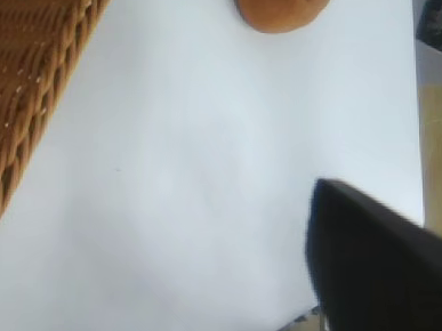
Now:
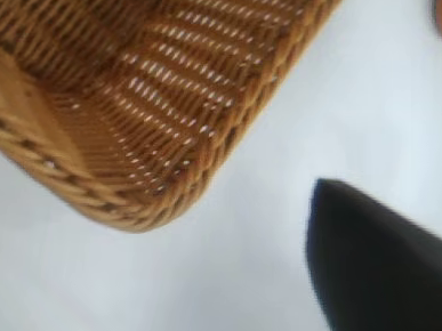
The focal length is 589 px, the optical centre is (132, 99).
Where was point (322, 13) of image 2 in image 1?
[82, 31]
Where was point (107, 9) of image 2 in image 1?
out of view
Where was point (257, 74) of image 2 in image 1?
[25, 106]
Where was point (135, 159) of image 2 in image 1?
out of view
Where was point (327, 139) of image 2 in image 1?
[163, 149]
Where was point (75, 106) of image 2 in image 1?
out of view
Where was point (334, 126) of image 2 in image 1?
[167, 134]
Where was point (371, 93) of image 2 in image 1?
[197, 94]
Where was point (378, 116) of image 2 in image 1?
[211, 115]
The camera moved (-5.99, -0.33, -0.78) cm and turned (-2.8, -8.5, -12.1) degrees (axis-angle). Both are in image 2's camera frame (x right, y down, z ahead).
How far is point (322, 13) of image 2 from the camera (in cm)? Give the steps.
Same point in image 1: (82, 31)
Lens distortion: small
Corrected for the turn = (82, 31) rotated by (2.8, 8.5, 12.1) degrees = (187, 2)
Disparity in x = 187 - 322 = -135 px
Pixels from centre = 187 - 132 = 55 px
Depth = (focal length * move right - pixels from centre * move ahead) / disparity = (589 * (-5.99) - 55 * (-0.78)) / (-135) = (-3528.11 - (-42.9)) / (-135) = -3485.21 / (-135) = 25.8 cm
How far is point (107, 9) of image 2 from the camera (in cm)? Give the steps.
Same point in image 1: out of view, so can't triangulate
Depth by eye: about 29.8 cm
